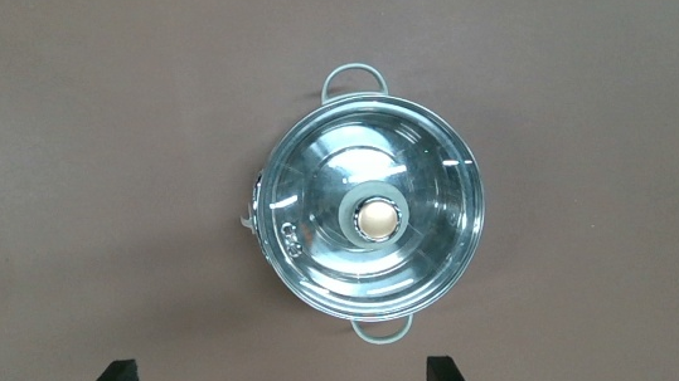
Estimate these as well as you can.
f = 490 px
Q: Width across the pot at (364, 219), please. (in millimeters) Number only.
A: 243
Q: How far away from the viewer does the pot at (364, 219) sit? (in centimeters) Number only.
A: 46.5
